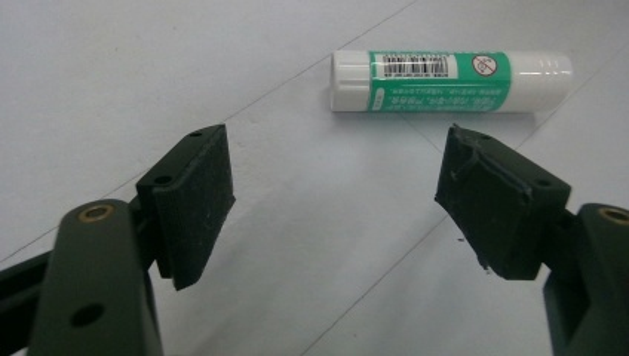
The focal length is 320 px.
how big is the glue stick lengthwise
Answer in metres.
about 0.097 meters
How wide is the glue stick, for grasping purposes? Answer in metres.
about 0.023 meters
